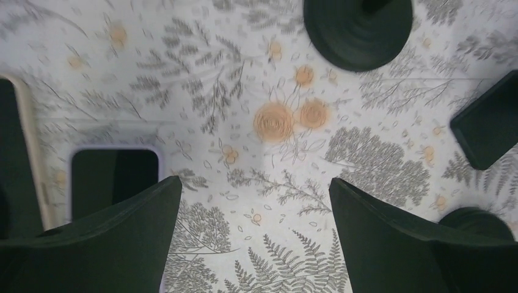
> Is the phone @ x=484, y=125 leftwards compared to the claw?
no
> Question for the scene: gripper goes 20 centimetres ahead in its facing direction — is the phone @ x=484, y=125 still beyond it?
no
